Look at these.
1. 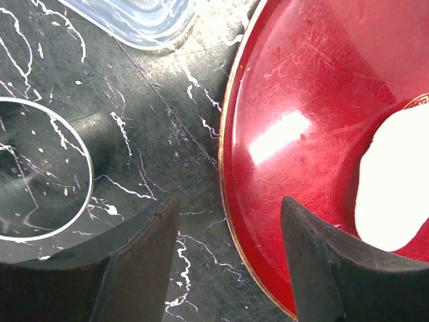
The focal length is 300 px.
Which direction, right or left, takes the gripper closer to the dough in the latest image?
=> Right
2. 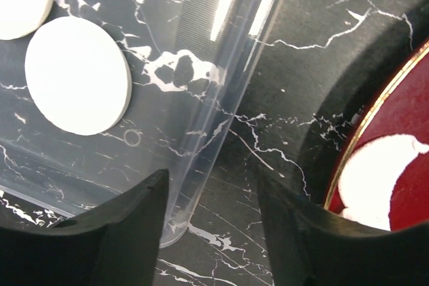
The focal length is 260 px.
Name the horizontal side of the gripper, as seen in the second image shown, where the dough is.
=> Left
